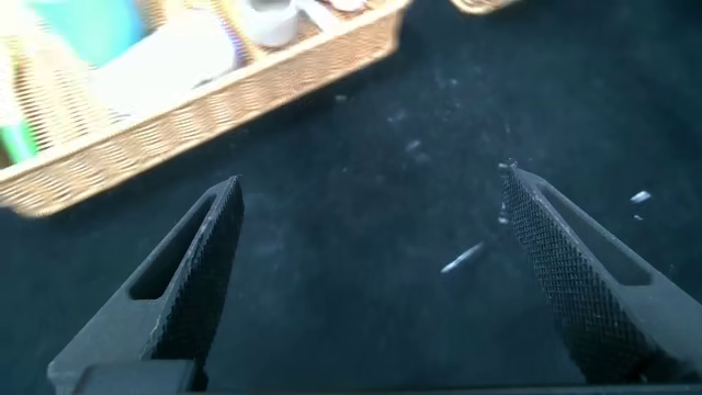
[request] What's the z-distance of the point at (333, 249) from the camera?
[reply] About 12.3 inches
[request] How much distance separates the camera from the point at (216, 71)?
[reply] About 12.8 inches
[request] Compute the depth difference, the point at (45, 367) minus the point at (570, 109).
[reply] About -4.9 inches
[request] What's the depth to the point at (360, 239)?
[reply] About 12.5 inches
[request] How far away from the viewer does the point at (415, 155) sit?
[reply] About 13.9 inches
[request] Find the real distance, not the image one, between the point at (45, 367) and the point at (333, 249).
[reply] About 9.2 inches
